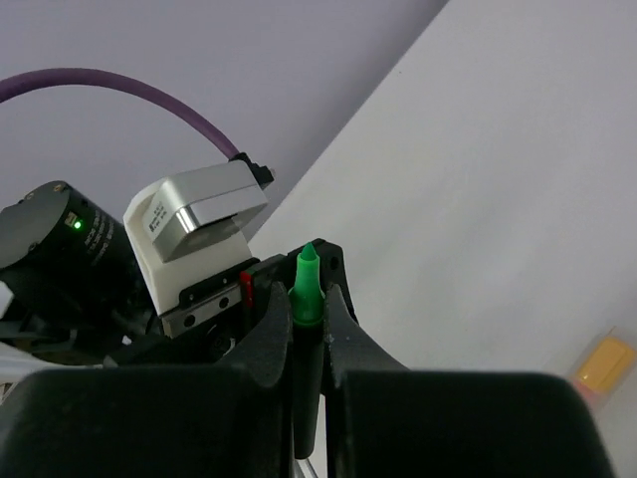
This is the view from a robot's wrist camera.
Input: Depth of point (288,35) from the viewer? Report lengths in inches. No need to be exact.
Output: approximately 26 in
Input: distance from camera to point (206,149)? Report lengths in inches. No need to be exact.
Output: approximately 27 in
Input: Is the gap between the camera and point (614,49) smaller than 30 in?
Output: yes
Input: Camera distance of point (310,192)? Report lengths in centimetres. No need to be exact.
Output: approximately 68 cm
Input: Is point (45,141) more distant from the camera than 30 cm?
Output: yes
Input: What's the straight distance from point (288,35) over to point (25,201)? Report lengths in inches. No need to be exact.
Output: approximately 22 in
